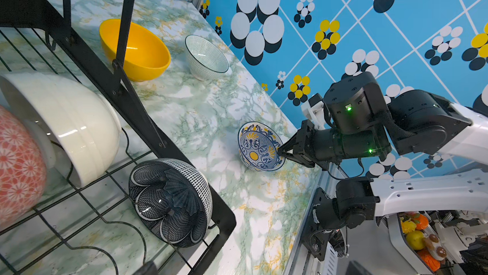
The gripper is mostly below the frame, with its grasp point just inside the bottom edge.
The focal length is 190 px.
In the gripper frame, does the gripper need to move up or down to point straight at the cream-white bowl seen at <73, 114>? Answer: Go up.
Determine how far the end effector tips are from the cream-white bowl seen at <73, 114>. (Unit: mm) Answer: Estimated at 197 mm.
